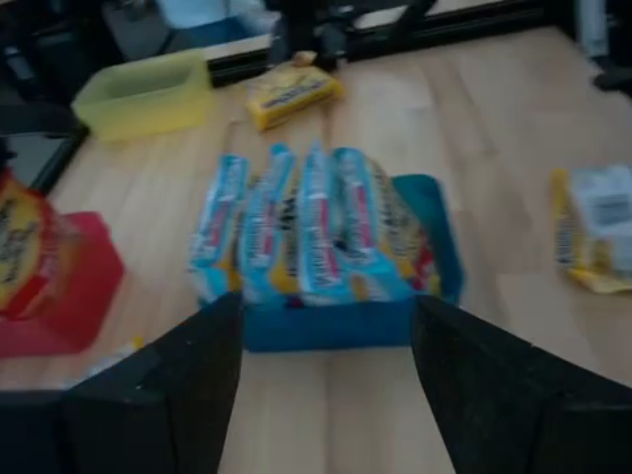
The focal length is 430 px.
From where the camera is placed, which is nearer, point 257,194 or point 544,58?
point 257,194

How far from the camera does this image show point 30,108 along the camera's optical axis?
29.1 centimetres

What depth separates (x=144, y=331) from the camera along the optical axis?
0.382 meters

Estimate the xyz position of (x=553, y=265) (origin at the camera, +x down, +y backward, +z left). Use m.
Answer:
(0.023, -0.355, -0.193)

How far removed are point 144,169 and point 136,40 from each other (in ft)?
11.541

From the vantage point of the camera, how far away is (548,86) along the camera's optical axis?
0.531 m

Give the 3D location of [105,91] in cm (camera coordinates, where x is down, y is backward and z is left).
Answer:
(-23.2, -66.1, 33.5)

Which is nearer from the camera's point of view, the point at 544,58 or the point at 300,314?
the point at 300,314

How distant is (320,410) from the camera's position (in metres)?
0.306

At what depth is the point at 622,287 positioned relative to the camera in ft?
1.053

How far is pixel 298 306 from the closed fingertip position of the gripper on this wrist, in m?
0.184

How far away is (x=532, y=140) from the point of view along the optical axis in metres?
0.466

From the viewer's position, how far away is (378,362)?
323 millimetres

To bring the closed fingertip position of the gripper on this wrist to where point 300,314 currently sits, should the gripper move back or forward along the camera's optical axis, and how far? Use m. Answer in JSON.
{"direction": "forward", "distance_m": 0.182}

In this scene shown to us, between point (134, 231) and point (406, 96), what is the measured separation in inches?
15.15

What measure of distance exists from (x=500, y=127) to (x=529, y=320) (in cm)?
25.5

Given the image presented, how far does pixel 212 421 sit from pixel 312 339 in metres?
0.246

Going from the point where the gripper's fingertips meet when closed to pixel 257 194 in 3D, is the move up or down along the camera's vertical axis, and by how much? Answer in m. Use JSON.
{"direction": "up", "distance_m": 0.052}

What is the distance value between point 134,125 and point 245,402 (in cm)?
46.9

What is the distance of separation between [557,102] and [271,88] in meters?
0.352

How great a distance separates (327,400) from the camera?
310 mm

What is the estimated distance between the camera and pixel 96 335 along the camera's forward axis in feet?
1.261

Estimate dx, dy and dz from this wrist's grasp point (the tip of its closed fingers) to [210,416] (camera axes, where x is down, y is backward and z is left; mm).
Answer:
(12, 35, 23)

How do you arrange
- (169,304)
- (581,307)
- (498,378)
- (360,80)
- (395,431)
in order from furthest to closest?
1. (360,80)
2. (169,304)
3. (581,307)
4. (395,431)
5. (498,378)

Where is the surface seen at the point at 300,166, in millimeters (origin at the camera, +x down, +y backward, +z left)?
(-55, -332, 12)

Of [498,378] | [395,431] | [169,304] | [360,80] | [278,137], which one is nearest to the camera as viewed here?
[498,378]

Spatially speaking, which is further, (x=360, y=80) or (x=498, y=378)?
(x=360, y=80)
